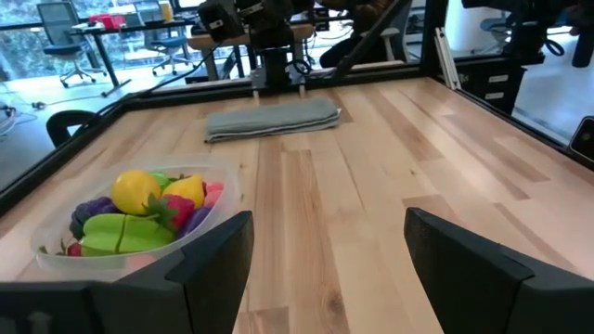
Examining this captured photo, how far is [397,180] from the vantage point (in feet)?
1.212

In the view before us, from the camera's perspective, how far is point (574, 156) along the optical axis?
0.370 metres

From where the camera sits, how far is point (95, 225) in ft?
0.861

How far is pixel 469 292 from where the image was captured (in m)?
0.071

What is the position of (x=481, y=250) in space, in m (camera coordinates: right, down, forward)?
(0.043, 0.019, 0.071)

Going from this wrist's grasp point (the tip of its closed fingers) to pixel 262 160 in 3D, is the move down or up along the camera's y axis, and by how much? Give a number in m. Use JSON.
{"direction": "up", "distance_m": 0.034}

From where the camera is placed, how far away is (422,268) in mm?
93

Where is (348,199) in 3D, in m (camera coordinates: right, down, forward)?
(0.056, 0.034, 0.346)

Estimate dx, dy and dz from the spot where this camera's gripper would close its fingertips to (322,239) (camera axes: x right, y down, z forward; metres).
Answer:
(0.012, 0.050, 0.187)

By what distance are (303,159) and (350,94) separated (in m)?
0.292

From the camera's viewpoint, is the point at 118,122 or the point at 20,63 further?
the point at 20,63

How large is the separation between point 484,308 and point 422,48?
29.68 inches

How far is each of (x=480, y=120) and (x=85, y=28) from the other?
4337 millimetres

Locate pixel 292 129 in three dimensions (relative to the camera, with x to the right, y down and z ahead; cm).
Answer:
(-1.3, -7.0, 52.0)

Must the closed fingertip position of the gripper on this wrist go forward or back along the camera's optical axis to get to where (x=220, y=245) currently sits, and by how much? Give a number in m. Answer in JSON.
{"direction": "back", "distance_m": 0.033}

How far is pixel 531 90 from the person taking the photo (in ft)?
9.532

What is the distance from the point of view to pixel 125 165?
470 millimetres

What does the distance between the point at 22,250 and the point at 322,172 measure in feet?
1.145

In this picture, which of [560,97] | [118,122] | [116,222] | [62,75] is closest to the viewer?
[116,222]

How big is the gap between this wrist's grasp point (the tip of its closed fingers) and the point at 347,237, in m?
0.196

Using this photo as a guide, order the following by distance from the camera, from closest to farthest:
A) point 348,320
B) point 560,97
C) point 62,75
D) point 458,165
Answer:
point 348,320, point 458,165, point 560,97, point 62,75

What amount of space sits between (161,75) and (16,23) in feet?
5.474

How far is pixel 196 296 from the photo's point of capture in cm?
6.3

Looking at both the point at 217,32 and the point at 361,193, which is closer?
the point at 361,193

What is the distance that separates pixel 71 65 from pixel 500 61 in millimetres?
4735

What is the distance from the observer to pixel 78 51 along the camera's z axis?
3648 millimetres

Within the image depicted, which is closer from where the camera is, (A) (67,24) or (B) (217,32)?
(B) (217,32)
